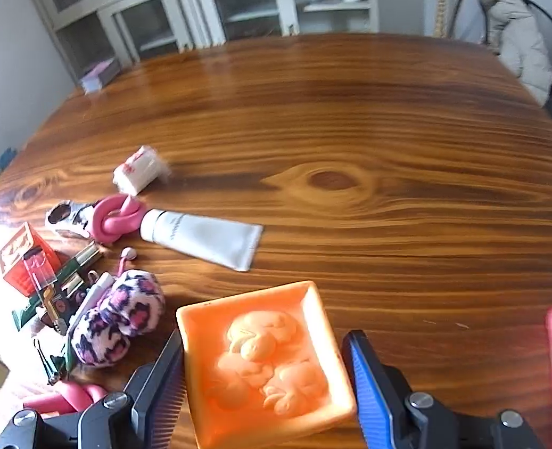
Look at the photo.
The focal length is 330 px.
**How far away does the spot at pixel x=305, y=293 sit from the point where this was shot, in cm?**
Close to 11.7 centimeters.

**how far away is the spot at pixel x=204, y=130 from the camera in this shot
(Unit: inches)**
The depth is 15.9 inches.

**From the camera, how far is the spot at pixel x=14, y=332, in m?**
It's 0.253 meters away.

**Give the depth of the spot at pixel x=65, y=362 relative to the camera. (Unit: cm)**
About 19.8 centimeters from the camera.

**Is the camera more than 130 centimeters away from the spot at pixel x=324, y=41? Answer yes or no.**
no

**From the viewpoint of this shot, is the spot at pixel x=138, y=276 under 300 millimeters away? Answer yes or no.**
yes

